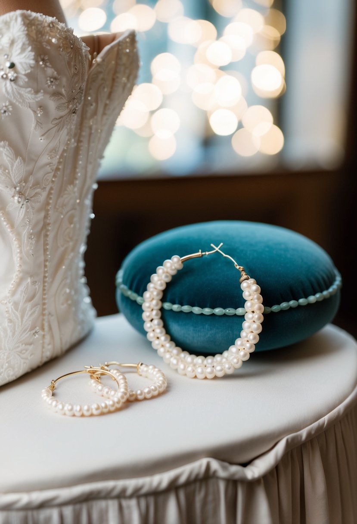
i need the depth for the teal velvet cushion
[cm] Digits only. 42.3
